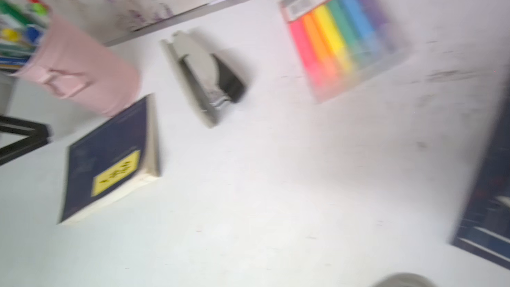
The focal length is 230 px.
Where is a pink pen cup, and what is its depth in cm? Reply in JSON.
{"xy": [72, 65], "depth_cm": 29.1}
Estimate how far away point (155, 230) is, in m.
0.281
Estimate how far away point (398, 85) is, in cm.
21.9
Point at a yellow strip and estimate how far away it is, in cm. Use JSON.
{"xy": [324, 19], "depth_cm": 24.9}
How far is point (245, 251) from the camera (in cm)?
23.6
